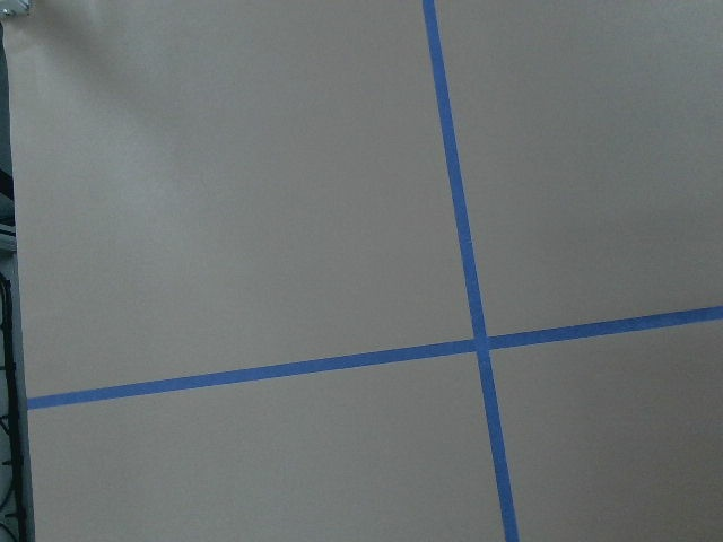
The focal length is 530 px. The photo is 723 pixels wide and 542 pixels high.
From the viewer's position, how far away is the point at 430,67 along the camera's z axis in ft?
1.445

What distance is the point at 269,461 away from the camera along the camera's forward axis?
42.7 cm

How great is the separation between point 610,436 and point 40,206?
0.524 meters

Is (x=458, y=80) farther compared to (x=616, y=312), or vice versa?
(x=458, y=80)

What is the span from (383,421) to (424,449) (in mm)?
38

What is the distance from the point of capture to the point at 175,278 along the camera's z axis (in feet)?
1.495

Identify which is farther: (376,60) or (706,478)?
(376,60)

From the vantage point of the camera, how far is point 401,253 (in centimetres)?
42.8

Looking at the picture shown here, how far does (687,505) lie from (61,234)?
557 millimetres

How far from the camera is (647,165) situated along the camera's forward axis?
16.00 inches

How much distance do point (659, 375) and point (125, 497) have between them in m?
0.439

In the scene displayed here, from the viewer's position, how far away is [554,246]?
1.347 feet

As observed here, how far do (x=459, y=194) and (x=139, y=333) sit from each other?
297 millimetres

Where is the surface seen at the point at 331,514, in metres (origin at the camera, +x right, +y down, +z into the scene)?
(-0.024, 0.190, 0.416)

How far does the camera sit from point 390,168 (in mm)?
437

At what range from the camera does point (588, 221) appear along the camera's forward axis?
0.409 metres

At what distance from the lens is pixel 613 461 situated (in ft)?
1.275

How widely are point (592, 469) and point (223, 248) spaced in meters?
0.341

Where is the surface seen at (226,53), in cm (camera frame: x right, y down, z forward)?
(-12.1, -19.8, 47.0)

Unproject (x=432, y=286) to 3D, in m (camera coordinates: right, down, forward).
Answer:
(0.056, 0.010, 0.422)

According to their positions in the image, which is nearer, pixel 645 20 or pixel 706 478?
pixel 706 478
